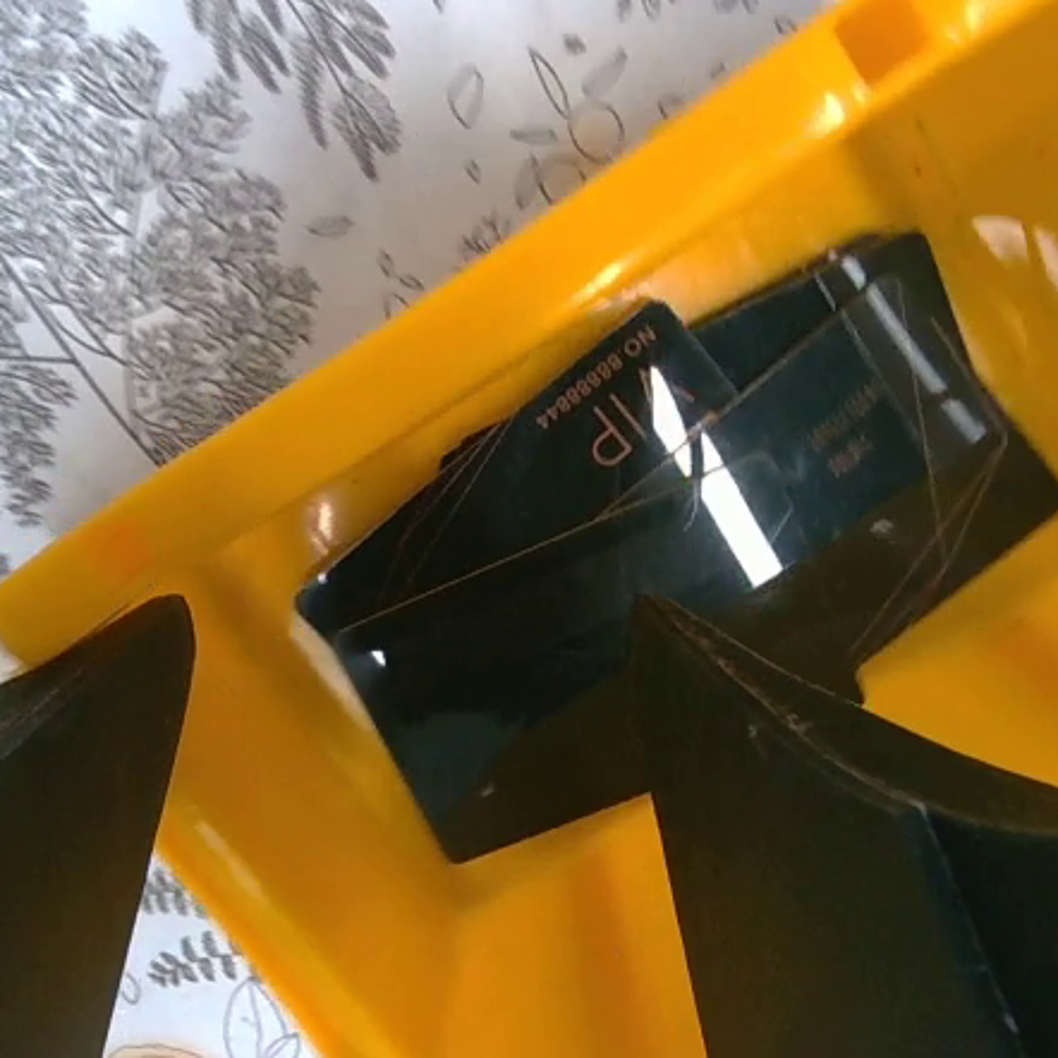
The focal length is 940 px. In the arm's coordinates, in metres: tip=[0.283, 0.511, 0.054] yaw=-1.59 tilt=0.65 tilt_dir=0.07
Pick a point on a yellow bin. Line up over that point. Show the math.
Yellow bin: at (1054, 649)
Where the gripper would land: (414, 578)
Error right in the image ≈ 0.114 m
Error up in the image ≈ -0.011 m
Image right, in the arm's axes = (cos(yaw), sin(yaw)) = (cos(-1.59), sin(-1.59)) = (-0.019, -1.000)
Image up, in the arm's axes = (-sin(yaw), cos(yaw)) = (1.000, -0.019)
Move = error right × image right + error up × image up = 0.114 × (-0.019, -1.000) + (-0.011) × (1.000, -0.019) = (-0.013, -0.114) m
New position = tip + move = (0.283, 0.511) + (-0.013, -0.114) = (0.270, 0.397) m
Length of the move = √((-0.013)² + (-0.114)²) = 0.115 m
Already lined up (within 0.02 m)? 0.115 ≥ 0.02, so no
